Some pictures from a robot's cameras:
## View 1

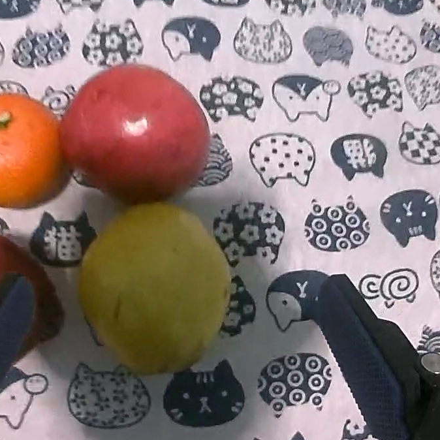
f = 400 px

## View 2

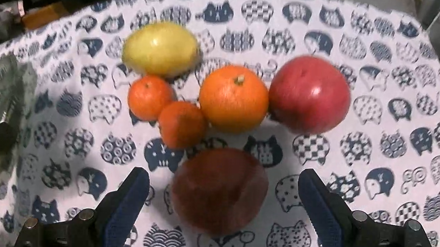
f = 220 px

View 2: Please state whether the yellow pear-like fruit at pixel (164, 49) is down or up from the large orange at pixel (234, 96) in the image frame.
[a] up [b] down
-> a
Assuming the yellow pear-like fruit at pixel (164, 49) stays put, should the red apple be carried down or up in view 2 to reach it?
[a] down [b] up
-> b
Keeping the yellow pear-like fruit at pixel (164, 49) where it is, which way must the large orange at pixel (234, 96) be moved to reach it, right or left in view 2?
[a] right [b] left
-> b
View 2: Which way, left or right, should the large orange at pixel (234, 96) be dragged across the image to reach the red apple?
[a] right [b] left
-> a
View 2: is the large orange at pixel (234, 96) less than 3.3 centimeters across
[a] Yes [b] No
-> b
